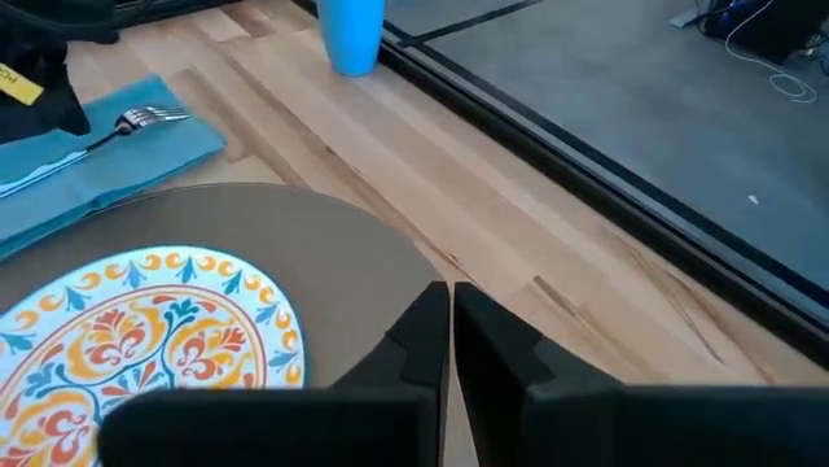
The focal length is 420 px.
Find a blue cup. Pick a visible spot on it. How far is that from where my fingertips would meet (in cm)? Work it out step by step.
Where the fingertips would meet: at (454, 305), depth ≈ 10.9 cm
Blue cup: at (358, 59), depth ≈ 48.1 cm
Ahead = object depth − fingertip depth = 48.1 − 10.9 = 37.2 cm
Right of the fingertips ≈ -7.6 cm
Down from the fingertips ≈ -22.1 cm
Total distance = √(ahead² + right² + down²) = √(37.2² + (-7.6)² + (-22.1)²) = 43.9 cm
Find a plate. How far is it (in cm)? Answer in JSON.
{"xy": [169, 317], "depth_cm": 27.8}
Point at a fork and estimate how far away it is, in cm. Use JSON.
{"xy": [136, 118], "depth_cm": 39.5}
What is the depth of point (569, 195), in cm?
39.3
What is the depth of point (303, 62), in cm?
51.1
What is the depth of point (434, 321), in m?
0.080
